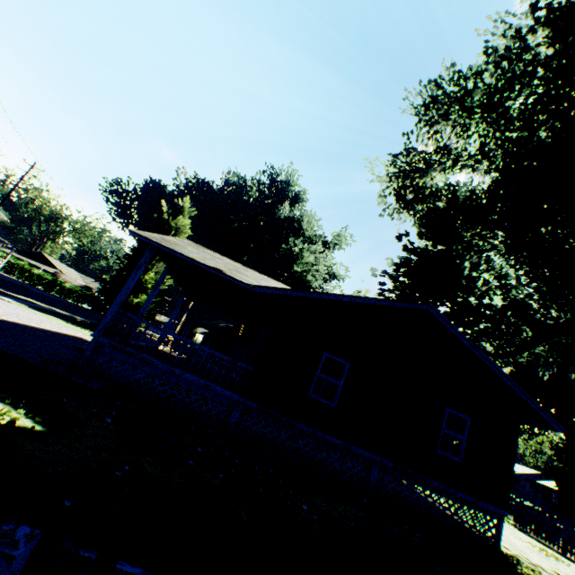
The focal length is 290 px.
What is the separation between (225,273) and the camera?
961cm

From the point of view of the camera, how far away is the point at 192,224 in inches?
1837

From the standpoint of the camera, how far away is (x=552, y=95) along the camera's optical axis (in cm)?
1223

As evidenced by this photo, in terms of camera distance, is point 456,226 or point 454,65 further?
point 454,65

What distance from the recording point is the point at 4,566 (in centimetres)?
81

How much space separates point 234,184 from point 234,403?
5161 cm

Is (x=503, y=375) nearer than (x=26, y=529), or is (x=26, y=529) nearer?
(x=26, y=529)

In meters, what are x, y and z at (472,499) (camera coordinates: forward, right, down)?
(9.82, 6.31, 7.26)

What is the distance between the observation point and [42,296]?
107 ft

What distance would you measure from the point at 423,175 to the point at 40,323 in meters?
22.1

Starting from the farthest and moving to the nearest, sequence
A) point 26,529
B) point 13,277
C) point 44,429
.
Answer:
point 13,277 → point 44,429 → point 26,529

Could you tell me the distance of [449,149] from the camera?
16.0m

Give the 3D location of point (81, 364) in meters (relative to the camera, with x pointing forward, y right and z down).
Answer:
(8.73, -6.26, 2.33)

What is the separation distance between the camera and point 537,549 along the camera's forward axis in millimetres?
12203

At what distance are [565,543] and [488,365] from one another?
37.3ft

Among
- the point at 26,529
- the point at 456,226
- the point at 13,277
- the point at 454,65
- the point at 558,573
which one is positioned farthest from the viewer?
the point at 13,277

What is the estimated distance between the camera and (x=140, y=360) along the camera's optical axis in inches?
359

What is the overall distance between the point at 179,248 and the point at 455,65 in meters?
20.6

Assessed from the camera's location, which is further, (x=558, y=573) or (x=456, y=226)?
(x=456, y=226)

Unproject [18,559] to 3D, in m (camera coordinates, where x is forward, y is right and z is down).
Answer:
(0.84, -0.79, 0.80)

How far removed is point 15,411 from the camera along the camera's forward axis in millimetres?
4590

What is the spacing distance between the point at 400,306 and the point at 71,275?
261ft

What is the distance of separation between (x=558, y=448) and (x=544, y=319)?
30.3 m
